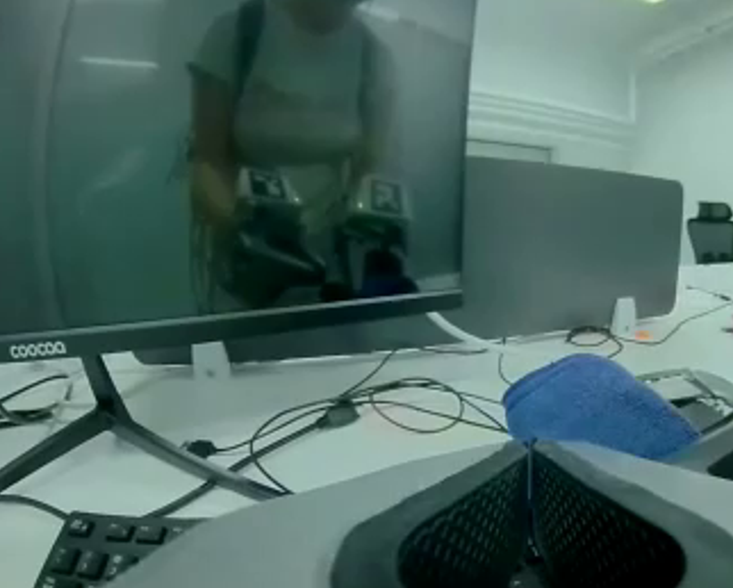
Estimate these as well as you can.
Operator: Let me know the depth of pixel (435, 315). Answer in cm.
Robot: 32.3 centimeters
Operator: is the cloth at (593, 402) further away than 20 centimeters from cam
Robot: no
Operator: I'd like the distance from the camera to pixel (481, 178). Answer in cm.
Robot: 37.5 centimeters
